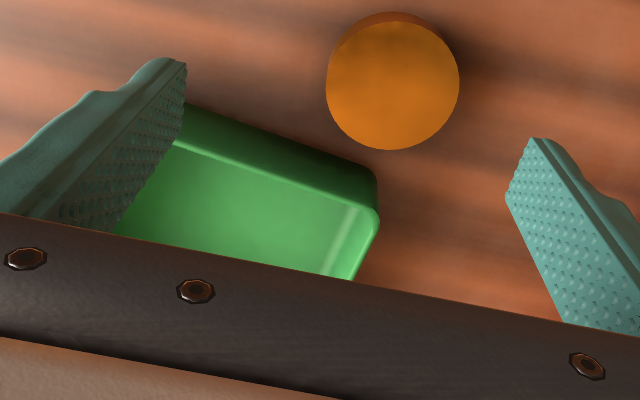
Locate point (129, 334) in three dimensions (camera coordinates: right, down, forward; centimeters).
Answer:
(-2.1, 1.5, 6.1)

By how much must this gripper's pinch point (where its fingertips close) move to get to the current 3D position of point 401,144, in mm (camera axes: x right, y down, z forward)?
(23, -1, 48)

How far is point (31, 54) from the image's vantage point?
24.0 centimetres

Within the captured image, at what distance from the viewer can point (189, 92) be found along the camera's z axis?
24.5cm

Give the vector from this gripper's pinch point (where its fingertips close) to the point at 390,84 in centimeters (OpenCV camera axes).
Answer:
(1.7, -2.3, 3.6)

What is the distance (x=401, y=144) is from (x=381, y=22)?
0.164 feet

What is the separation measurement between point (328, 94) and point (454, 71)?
0.05 m

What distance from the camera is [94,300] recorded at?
6.4 centimetres

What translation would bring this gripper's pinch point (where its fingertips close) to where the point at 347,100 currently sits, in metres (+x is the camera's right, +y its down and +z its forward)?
(0.000, -0.018, 0.040)

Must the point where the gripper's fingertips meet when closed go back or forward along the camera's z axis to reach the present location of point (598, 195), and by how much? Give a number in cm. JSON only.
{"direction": "back", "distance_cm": 3.7}

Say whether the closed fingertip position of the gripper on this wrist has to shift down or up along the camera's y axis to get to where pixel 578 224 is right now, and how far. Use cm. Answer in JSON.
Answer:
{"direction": "down", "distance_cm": 2.8}

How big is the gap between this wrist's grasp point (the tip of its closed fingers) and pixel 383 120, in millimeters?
47

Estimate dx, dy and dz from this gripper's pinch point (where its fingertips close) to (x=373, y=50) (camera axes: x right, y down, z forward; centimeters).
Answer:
(0.9, -3.5, 2.9)

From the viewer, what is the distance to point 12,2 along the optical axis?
0.23m

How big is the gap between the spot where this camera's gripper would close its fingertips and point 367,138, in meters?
0.05

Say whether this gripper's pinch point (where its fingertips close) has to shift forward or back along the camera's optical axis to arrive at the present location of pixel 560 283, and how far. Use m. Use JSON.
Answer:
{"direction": "back", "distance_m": 0.041}

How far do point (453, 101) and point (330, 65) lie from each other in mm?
50

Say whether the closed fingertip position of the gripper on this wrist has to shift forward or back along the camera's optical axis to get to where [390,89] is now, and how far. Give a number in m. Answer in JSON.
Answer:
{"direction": "forward", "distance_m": 0.037}

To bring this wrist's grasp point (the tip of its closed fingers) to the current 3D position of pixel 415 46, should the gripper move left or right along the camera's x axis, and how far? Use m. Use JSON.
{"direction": "right", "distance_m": 0.025}

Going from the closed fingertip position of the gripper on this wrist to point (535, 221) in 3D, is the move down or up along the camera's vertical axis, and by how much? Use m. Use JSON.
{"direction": "down", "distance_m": 0.028}
